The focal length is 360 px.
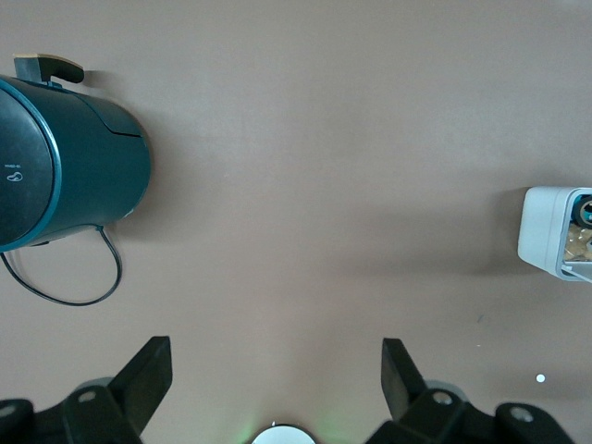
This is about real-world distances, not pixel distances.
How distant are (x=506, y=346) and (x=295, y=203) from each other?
1.696 feet

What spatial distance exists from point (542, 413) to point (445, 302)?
65.6 centimetres

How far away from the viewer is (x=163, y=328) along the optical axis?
71.9 cm

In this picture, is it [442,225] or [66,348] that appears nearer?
[442,225]

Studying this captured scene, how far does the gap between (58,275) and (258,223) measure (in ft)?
1.344

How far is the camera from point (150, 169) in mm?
655

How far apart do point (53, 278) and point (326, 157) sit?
1.918 feet

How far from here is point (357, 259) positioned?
0.691 meters

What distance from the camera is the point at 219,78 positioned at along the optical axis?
0.634 meters

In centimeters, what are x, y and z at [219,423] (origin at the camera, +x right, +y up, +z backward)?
(-16.8, -41.9, -75.6)

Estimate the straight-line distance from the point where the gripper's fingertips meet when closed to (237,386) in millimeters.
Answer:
647

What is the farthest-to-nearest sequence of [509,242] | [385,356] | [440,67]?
[509,242] → [440,67] → [385,356]

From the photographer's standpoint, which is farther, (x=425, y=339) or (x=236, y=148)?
(x=425, y=339)

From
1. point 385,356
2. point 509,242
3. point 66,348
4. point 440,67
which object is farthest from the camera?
point 66,348

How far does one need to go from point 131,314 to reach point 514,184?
78.2 cm

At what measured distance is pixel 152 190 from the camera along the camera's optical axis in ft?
2.197

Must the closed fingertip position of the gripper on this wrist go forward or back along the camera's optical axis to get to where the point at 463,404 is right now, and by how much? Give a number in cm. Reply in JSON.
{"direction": "back", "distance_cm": 6.1}

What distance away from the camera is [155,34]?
621 millimetres

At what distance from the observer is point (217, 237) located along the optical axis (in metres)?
0.685

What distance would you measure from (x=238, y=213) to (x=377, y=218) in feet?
0.864

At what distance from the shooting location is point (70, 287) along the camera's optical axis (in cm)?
70.4

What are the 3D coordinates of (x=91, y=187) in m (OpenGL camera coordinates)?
(-0.281, 0.052, -0.481)

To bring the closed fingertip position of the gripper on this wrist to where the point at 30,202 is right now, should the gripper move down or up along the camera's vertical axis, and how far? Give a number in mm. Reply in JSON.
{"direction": "up", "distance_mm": 90}

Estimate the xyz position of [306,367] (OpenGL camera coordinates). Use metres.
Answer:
(0.016, -0.290, -0.732)

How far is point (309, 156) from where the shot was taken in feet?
2.158

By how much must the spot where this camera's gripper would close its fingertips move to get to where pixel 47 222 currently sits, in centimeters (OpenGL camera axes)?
(-29.3, 6.6, -26.4)

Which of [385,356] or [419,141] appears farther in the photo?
[419,141]
